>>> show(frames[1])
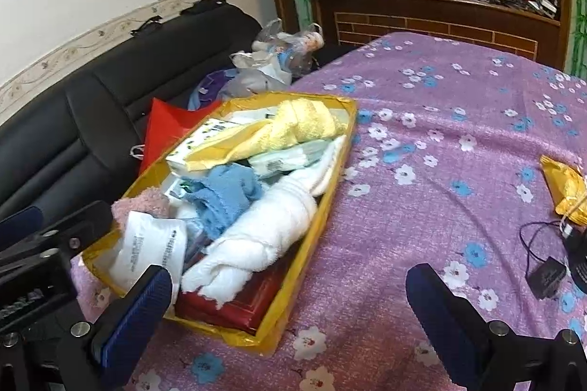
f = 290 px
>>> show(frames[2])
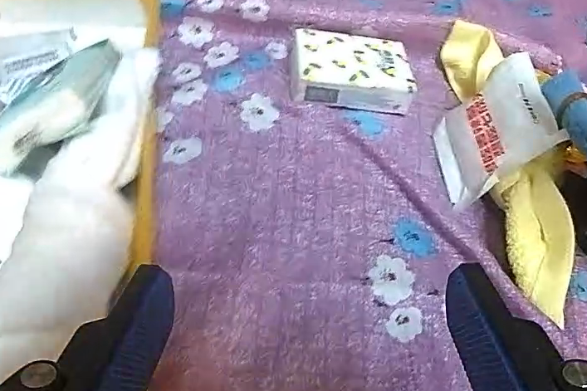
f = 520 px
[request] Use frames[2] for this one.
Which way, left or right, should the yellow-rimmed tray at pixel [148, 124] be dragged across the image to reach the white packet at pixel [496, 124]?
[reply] right
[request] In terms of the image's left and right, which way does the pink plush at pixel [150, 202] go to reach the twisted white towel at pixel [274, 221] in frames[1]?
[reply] right
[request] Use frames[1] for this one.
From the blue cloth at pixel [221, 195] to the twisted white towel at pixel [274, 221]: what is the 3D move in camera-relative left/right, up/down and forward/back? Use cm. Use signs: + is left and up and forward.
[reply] -3.5, -1.6, -0.9
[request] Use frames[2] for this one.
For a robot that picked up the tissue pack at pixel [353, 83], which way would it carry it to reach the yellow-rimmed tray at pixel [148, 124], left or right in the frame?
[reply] left
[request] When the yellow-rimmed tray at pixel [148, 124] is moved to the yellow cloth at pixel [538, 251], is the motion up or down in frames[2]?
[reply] down
